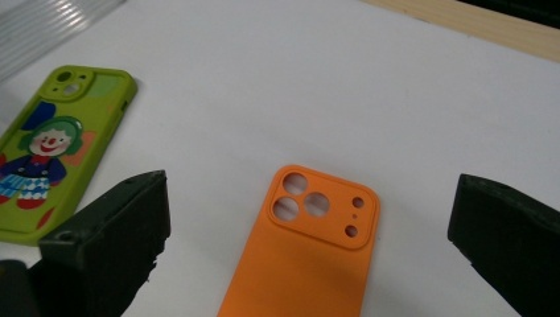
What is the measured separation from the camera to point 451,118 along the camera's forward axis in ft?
0.766

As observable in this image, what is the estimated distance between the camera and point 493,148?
8.57 inches

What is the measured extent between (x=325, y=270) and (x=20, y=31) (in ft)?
1.267

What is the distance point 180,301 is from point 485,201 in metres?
0.166

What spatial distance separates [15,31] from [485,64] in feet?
1.555

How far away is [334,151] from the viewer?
0.221 metres

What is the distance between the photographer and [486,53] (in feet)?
0.886

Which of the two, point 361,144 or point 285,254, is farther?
point 361,144

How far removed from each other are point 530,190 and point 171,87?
29.3 centimetres

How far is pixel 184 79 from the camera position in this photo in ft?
0.864

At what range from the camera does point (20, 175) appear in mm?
203

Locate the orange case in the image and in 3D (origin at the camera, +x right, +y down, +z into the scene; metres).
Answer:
(304, 258), at (0.015, 0.060, 0.173)

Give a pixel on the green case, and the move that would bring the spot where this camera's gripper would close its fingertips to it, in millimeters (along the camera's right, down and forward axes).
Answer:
(53, 144), offset (-180, -17, 103)

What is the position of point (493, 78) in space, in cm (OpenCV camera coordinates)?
(19.0, -7.1, 25.4)

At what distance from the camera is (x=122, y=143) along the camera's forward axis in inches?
9.02

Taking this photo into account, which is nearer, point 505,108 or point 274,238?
point 274,238

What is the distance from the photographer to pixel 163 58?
27.8 centimetres

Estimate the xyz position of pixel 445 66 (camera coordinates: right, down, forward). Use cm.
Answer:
(15.3, -8.4, 26.3)

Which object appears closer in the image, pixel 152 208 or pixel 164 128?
pixel 152 208
